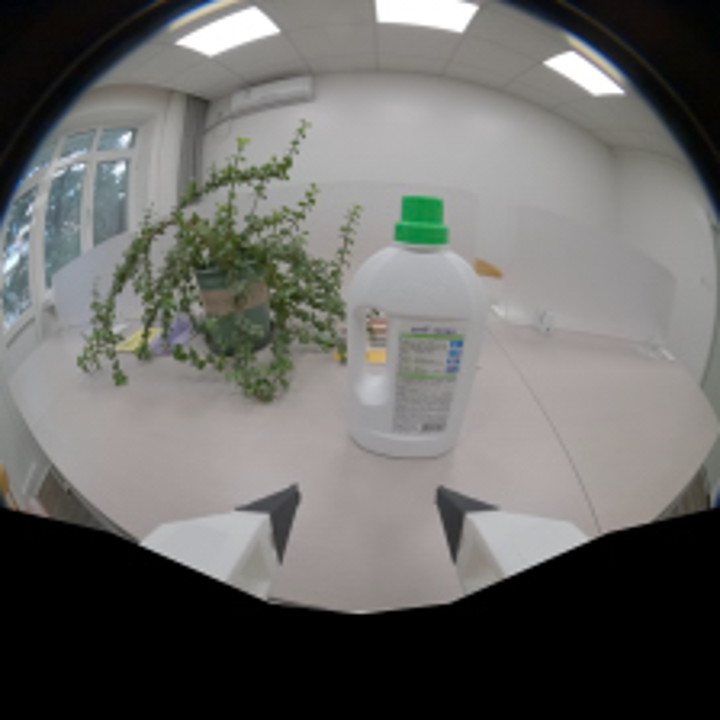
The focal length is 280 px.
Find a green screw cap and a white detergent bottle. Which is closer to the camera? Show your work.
Green screw cap: at (422, 223), depth ≈ 18.9 cm
White detergent bottle: at (413, 406), depth ≈ 26.3 cm
Compare the depths: 18.9 < 26.3
Closer: green screw cap
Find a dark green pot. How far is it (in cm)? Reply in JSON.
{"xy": [213, 287], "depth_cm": 41.9}
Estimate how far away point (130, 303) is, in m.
0.699
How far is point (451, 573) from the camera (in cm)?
17.7
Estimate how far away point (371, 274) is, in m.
0.215
